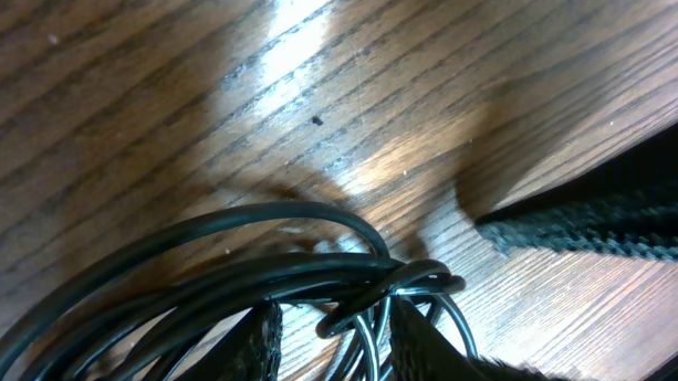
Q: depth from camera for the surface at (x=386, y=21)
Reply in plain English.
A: Its depth is about 3.3 inches.
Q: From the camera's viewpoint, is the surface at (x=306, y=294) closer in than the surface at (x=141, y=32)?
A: No.
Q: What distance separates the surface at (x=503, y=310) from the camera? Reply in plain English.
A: About 6.7 inches.
